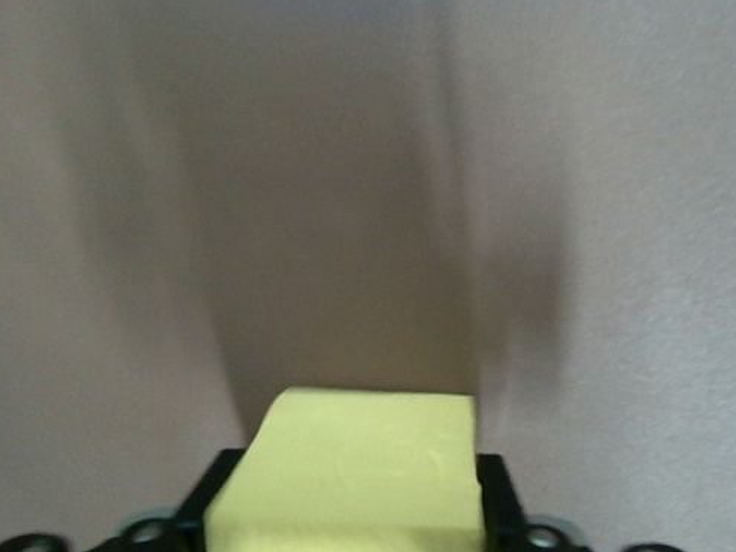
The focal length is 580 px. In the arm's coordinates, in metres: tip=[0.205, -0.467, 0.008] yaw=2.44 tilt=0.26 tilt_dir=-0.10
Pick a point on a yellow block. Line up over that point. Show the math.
Yellow block: pixel (344, 525)
Going straight down, the gripper lands at: (375, 466)
Error right in the picture ≈ 0.010 m, after correcting for the viewing angle (in raw pixels, the point is left of the landing spot)
Error up in the picture ≈ 0.027 m, after correcting for the viewing angle (in raw pixels, the point is below the landing spot)
Picture right, in the arm's axes = (cos(yaw), sin(yaw)) = (cos(2.44), sin(2.44)) = (-0.764, 0.645)
Picture up, in the arm's axes = (-sin(yaw), cos(yaw)) = (-0.645, -0.764)
Move = error right × picture right + error up × picture up = 0.010 × (-0.764, 0.645) + 0.027 × (-0.645, -0.764) = (-0.025, -0.014) m
New position = tip + move = (0.205, -0.467) + (-0.025, -0.014) = (0.180, -0.481) m
Distance to move = √((-0.025)² + (-0.014)²) = 0.029 m
Lined up before the move (within 0.02 m)? 0.029 ≥ 0.02, so no
